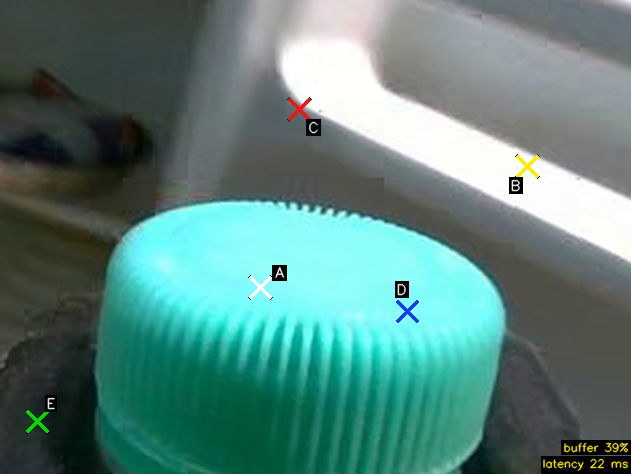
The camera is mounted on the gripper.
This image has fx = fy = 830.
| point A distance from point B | 15 cm |
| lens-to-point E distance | 6 cm |
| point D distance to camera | 6 cm |
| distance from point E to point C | 17 cm |
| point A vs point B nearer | point A |
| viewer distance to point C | 22 cm |
